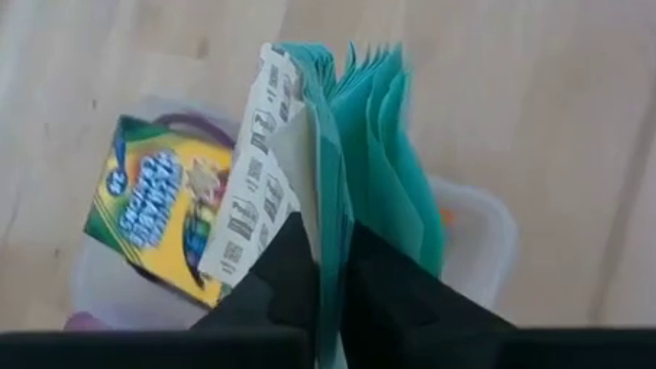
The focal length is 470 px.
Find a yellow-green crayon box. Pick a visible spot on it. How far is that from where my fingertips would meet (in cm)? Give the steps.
Where the fingertips would meet: pixel (325, 236), depth ≈ 11.0 cm
Yellow-green crayon box: pixel (167, 170), depth ≈ 24.5 cm
Ahead = object depth − fingertip depth = 24.5 − 11.0 = 13.5 cm
Right of the fingertips ≈ -7.0 cm
Down from the fingertips ≈ -1.1 cm
Straight-line distance = √(ahead² + right² + down²) = √(13.5² + (-7.0)² + (-1.1)²) = 15.2 cm
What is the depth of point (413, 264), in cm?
7.8
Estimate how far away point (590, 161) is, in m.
0.21
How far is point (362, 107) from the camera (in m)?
0.11
